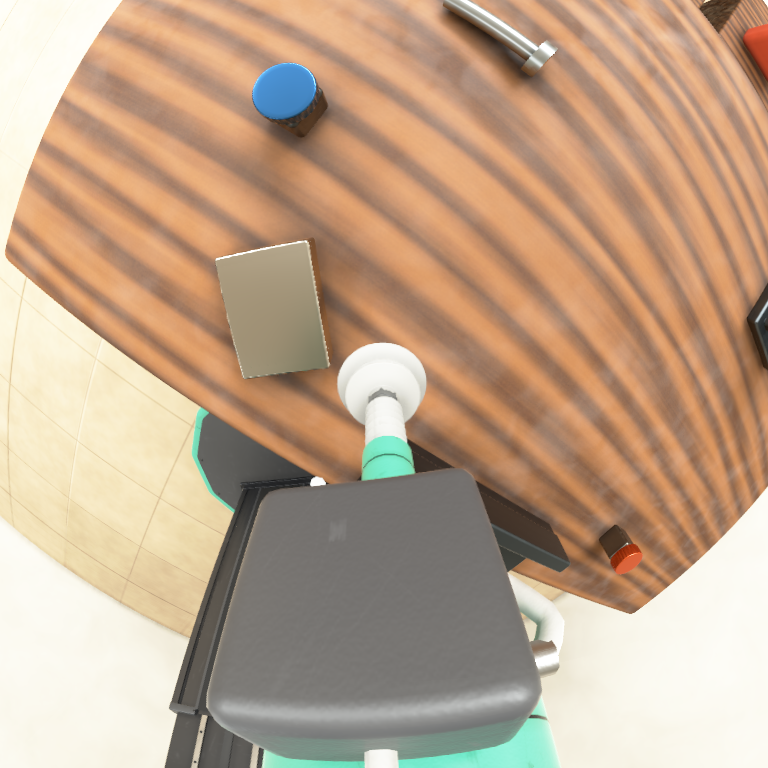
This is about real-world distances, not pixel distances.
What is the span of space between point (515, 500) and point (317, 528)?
1.195 feet

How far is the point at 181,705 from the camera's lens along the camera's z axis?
420 mm

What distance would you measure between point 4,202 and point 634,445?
6.270 ft

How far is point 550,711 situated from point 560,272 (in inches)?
84.95

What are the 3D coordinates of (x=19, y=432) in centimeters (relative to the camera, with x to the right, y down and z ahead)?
(-174.1, 23.2, 120.5)

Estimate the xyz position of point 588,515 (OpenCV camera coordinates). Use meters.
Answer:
(0.241, 0.155, 0.383)

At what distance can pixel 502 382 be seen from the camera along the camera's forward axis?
0.30 meters

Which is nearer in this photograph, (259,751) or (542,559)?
(542,559)

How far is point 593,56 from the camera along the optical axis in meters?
0.19

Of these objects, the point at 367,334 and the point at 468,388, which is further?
the point at 468,388

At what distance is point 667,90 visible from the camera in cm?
19.2

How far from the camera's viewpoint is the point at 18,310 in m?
0.97

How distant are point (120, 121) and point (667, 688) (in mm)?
2208

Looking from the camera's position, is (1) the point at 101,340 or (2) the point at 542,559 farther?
(1) the point at 101,340

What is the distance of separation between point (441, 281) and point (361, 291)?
0.193ft

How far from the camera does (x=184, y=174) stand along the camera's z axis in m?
0.22

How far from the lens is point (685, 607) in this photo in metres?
1.11

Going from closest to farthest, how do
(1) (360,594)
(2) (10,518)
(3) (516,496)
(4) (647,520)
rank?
1. (1) (360,594)
2. (3) (516,496)
3. (4) (647,520)
4. (2) (10,518)

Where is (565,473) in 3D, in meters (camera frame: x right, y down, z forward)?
(0.186, 0.092, 0.352)

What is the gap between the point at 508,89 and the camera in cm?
20.6

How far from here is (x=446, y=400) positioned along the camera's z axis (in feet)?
1.02

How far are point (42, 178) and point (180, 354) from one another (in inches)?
8.83

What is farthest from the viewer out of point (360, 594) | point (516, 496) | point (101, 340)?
point (101, 340)
